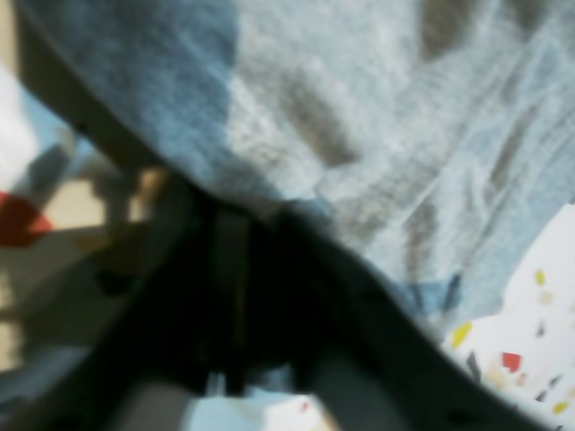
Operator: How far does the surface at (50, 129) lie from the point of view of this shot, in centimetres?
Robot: About 8.9 centimetres
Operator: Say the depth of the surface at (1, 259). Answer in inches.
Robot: About 3.5 inches
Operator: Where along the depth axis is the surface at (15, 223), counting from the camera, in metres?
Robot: About 0.090 metres
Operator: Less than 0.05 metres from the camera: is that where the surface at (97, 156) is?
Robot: No
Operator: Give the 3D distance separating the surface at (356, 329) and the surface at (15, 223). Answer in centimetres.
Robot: About 7.0 centimetres
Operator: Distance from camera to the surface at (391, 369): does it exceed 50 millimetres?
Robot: Yes
